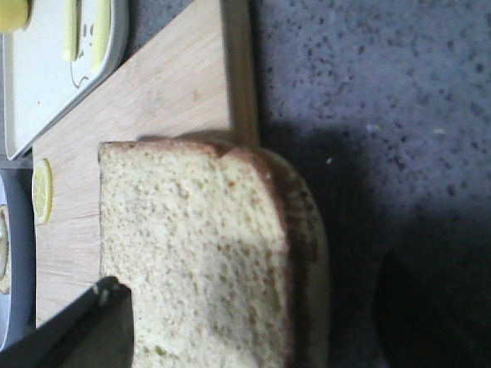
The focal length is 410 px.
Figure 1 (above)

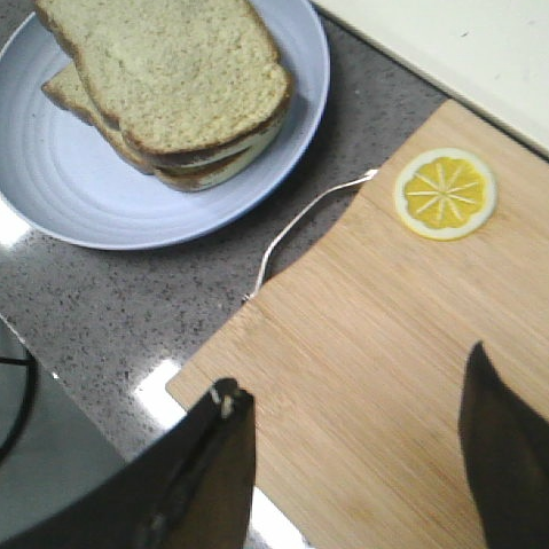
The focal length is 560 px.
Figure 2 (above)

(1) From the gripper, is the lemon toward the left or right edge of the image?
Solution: Right.
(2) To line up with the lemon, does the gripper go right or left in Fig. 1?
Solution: Left.
